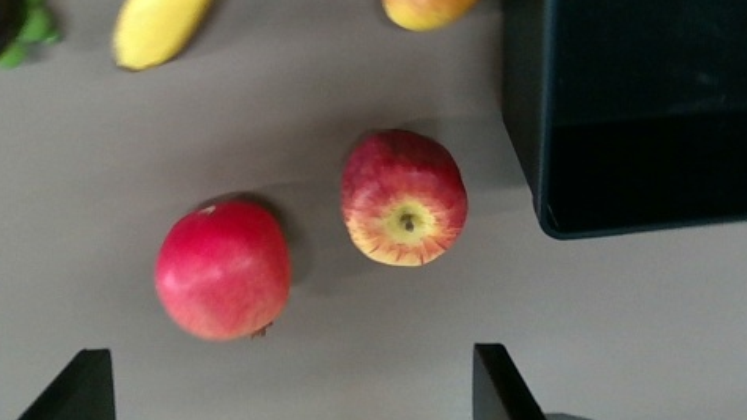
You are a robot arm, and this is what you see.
[INFO] the apple at 403,195 depth from viewpoint: 311 mm
